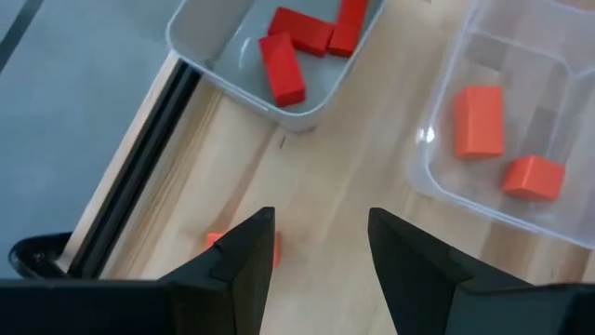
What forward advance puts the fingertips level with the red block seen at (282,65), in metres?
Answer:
Around 0.197 metres.
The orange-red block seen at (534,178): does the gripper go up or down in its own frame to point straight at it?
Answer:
Down.
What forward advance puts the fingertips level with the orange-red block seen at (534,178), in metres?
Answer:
Around 0.136 metres.
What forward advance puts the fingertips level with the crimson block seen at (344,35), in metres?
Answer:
Around 0.219 metres.
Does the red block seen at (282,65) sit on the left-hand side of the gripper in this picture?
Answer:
Yep.
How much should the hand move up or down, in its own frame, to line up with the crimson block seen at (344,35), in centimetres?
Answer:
Up 7.9 centimetres.
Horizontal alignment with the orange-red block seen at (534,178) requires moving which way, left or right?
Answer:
Right.
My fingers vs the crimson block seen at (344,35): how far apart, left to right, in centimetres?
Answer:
Right 3.2 centimetres.
